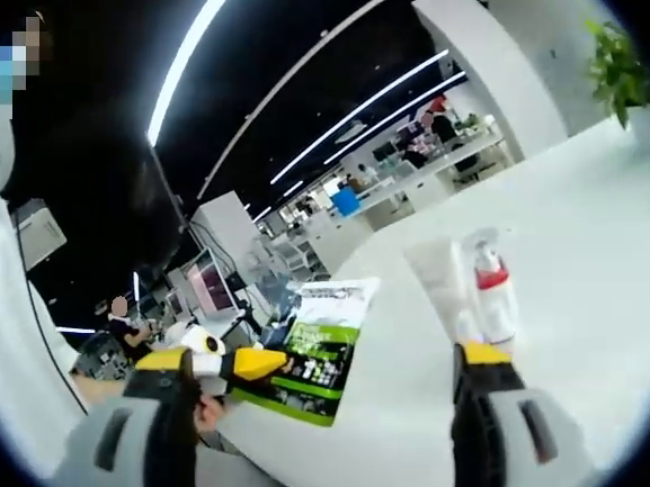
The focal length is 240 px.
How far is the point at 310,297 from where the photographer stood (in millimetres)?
239

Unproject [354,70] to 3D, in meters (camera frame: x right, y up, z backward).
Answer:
(0.460, 2.671, -2.900)

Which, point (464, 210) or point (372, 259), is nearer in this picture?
point (464, 210)

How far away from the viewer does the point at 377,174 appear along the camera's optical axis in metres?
5.02

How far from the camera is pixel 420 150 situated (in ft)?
13.86

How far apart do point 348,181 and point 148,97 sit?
4.50 m

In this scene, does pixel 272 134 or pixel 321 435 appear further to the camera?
pixel 272 134

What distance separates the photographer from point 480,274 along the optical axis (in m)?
0.20

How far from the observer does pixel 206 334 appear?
0.26 metres

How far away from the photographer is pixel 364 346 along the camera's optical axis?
0.43 m

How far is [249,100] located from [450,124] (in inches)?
122.43

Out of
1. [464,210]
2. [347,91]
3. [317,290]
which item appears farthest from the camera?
[347,91]

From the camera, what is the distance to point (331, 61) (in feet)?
8.20

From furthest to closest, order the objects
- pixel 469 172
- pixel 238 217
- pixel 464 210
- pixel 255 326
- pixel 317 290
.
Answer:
pixel 238 217 > pixel 469 172 > pixel 255 326 > pixel 464 210 > pixel 317 290

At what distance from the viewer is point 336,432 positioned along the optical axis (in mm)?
256

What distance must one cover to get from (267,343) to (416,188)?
2347mm

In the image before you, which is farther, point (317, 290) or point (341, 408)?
point (341, 408)

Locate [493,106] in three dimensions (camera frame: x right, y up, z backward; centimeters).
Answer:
(182.8, 148.1, -172.7)

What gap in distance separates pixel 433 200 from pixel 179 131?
3.00 meters

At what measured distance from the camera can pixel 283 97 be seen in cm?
286.2

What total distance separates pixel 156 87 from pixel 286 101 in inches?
80.84

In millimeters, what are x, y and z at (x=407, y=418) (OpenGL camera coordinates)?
(103, -218, -220)

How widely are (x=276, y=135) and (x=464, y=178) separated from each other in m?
3.18
